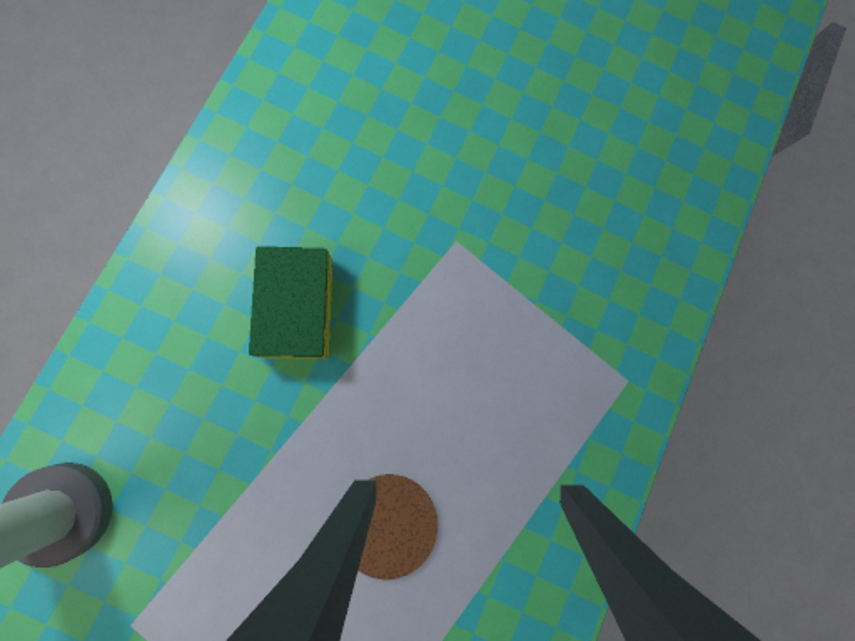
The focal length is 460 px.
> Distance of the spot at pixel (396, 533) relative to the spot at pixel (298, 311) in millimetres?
241 millimetres.
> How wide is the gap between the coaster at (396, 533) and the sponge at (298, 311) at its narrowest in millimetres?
130 millimetres.
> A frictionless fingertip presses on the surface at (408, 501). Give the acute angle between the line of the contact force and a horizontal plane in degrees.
90 degrees.
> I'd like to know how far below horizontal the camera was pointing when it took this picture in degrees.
81 degrees.
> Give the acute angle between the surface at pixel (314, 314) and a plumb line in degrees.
89 degrees.
